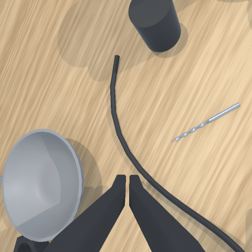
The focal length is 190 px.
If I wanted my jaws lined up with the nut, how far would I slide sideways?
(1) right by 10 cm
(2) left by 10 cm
2

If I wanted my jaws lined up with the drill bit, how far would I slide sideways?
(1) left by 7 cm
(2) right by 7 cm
2

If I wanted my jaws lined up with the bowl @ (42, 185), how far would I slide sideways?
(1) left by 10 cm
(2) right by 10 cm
1

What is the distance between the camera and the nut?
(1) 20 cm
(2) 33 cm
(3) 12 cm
1

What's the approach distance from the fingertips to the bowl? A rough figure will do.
7 cm

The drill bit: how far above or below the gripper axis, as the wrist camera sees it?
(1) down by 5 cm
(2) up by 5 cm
2

